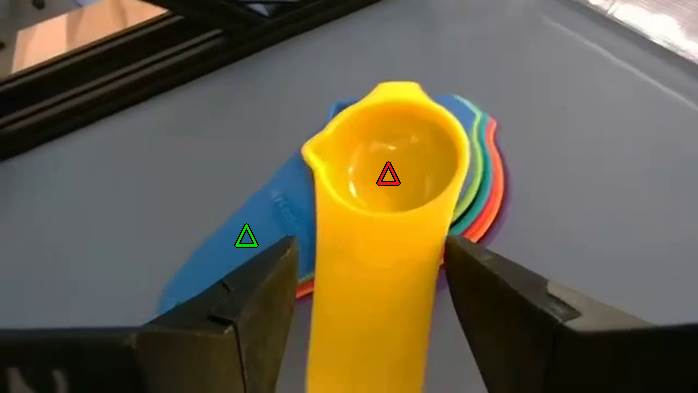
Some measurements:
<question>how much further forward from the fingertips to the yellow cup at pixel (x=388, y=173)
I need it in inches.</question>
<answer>1.3 inches</answer>
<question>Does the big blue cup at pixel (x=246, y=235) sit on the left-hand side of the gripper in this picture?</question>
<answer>yes</answer>
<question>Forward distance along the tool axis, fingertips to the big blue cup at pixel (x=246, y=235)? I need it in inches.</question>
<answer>1.1 inches</answer>
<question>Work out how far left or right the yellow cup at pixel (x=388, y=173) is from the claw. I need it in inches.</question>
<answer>right 0.2 inches</answer>
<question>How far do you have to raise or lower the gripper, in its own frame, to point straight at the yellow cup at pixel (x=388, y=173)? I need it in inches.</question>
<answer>up 0.6 inches</answer>
